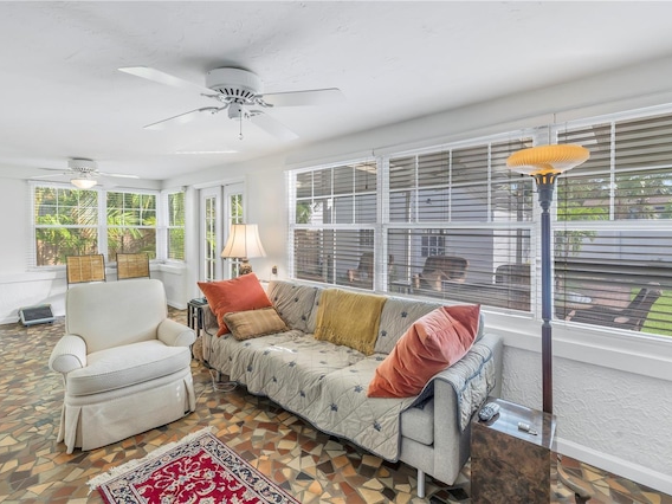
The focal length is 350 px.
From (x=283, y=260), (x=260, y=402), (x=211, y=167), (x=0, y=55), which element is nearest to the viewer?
(x=0, y=55)

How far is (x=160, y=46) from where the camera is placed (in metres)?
1.75

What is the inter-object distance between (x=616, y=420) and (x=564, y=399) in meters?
0.26

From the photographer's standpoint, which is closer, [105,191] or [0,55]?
[0,55]

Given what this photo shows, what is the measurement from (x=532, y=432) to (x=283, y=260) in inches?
119

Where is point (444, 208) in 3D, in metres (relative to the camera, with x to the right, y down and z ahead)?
(0.86, -0.34, 2.77)

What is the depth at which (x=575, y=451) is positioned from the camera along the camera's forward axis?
211 cm

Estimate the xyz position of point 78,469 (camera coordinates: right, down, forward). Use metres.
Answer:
(-1.48, 1.25, 2.01)

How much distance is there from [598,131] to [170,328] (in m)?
3.30

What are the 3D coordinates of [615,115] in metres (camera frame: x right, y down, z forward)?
(1.63, -0.80, 2.03)

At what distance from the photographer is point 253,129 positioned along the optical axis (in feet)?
10.5

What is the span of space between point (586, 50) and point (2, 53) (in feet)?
9.94

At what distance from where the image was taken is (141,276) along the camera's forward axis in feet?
20.0

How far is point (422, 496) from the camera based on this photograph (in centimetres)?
180

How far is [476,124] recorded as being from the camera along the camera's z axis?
2.53 m

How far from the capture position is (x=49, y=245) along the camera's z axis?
17.9ft

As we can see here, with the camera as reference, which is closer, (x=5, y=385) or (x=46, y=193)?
(x=5, y=385)

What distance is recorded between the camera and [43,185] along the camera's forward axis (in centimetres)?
532

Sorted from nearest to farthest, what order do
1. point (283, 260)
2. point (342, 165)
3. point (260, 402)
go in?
point (260, 402) < point (342, 165) < point (283, 260)

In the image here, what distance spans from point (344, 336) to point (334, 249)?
3.51 feet

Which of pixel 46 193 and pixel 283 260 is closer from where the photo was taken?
pixel 283 260

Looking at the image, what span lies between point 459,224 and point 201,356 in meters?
2.75

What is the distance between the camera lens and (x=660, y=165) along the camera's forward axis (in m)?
1.91
